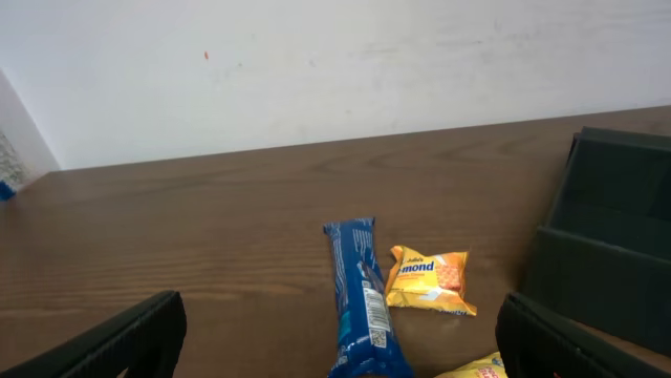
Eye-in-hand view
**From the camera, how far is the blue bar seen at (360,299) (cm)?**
about 25 cm

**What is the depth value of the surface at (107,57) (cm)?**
about 55 cm

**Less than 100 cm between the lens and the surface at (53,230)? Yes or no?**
yes

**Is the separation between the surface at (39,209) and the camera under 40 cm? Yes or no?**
no

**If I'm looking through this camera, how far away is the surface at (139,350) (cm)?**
about 8 cm

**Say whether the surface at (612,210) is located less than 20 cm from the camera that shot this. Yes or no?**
no

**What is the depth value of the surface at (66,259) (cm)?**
about 40 cm

